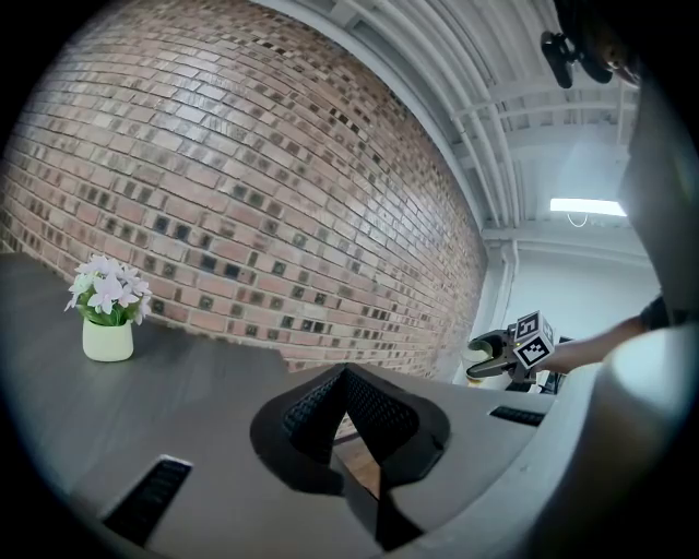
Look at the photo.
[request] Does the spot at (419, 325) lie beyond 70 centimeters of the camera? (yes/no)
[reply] Yes
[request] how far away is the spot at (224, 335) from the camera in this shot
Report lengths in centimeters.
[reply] 46.4 centimeters
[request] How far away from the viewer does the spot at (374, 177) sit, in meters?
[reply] 0.722 meters
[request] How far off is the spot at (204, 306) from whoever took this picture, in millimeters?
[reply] 420 millimeters
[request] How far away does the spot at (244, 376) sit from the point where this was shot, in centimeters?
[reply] 36.0 centimeters
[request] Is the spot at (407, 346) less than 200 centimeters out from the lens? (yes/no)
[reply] Yes
